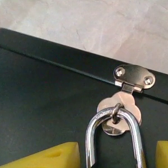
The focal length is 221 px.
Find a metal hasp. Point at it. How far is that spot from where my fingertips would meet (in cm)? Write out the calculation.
Where the fingertips would meet: pixel (117, 153), depth ≈ 9.3 cm
Metal hasp: pixel (133, 78), depth ≈ 11.9 cm
Forward = object depth - fingertip depth = 11.9 - 9.3 = 2.6 cm
Right of the fingertips ≈ 0.9 cm
Down from the fingertips ≈ -3.1 cm
Distance = √(forward² + right² + down²) = √(2.6² + 0.9² + (-3.1)²) = 4.1 cm
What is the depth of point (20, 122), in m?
0.123
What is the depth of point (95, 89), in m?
0.124
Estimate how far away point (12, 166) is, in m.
0.070
